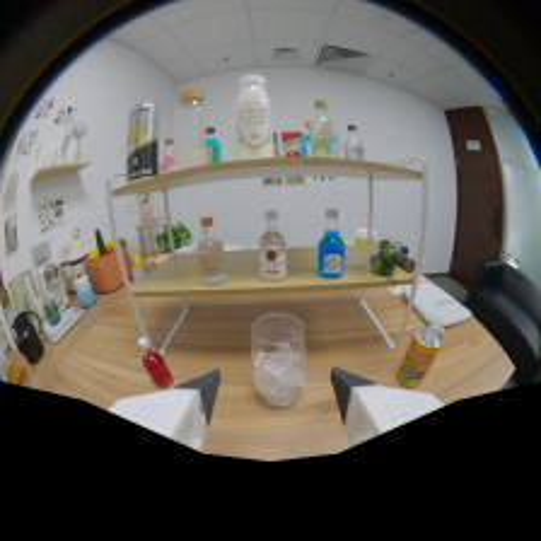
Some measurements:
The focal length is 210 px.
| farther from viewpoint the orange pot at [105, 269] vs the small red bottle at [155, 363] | orange pot |
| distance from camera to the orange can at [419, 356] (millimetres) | 234 |
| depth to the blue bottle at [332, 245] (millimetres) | 285 |
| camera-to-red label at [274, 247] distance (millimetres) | 286 |
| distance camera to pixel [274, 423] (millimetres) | 240 |
